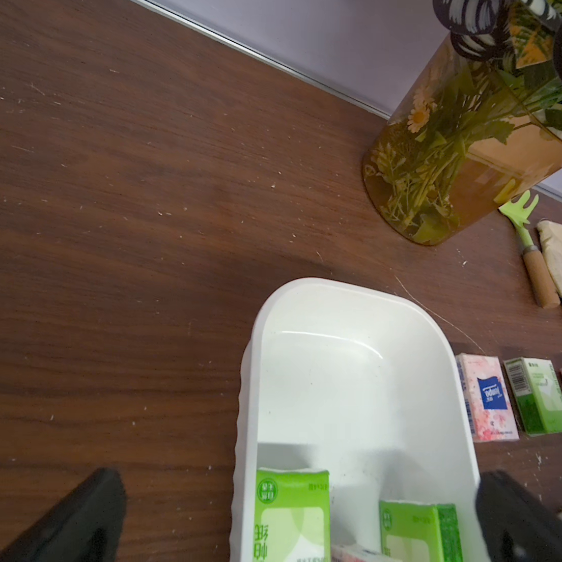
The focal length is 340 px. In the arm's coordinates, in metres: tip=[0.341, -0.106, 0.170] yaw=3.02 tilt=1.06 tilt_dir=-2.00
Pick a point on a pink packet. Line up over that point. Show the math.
Pink packet: at (482, 378)
Where the gripper would land: (192, 483)
Error right in the picture ≈ 0.256 m
Error up in the picture ≈ 0.083 m
Picture right, in the arm's axes = (cos(yaw), sin(yaw)) = (cos(3.02), sin(3.02)) = (-0.993, 0.121)
Picture up, in the arm's axes = (-sin(yaw), cos(yaw)) = (-0.121, -0.993)
Move = error right × picture right + error up × picture up = 0.256 × (-0.993, 0.121) + 0.083 × (-0.121, -0.993) = (-0.264, -0.051) m
New position = tip + move = (0.341, -0.106) + (-0.264, -0.051) = (0.077, -0.157) m
Length of the move = √((-0.264)² + (-0.051)²) = 0.269 m
Lined up before the move (within 0.02 m)? 0.269 ≥ 0.02, so no
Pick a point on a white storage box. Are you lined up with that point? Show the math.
White storage box: at (349, 389)
Where the gripper would land: (192, 483)
Error right in the picture ≈ 0.117 m
Error up in the picture ≈ 0.064 m
Picture right, in the arm's axes = (cos(yaw), sin(yaw)) = (cos(3.02), sin(3.02)) = (-0.993, 0.121)
Picture up, in the arm's axes = (-sin(yaw), cos(yaw)) = (-0.121, -0.993)
Move = error right × picture right + error up × picture up = 0.117 × (-0.993, 0.121) + 0.064 × (-0.121, -0.993) = (-0.124, -0.049) m
New position = tip + move = (0.341, -0.106) + (-0.124, -0.049) = (0.217, -0.155) m
Length of the move = √((-0.124)² + (-0.049)²) = 0.133 m
Lined up (within 0.02 m)? 0.133 ≥ 0.02, so no
